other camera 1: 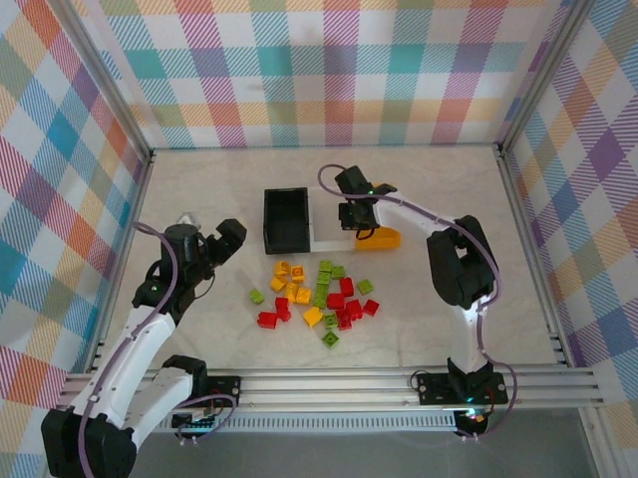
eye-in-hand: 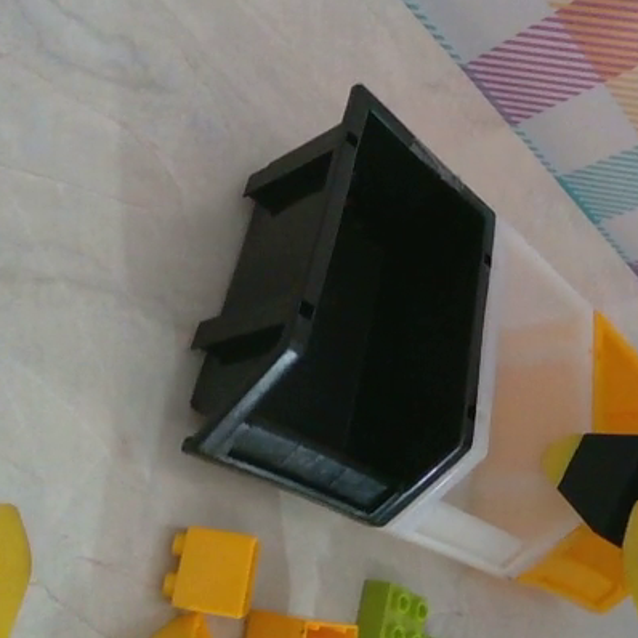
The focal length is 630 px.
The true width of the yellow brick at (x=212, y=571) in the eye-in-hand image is 1.3 in.
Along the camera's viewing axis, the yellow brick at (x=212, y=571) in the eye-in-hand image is 10.1 in out.
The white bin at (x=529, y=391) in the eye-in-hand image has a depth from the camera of 15.9 in.
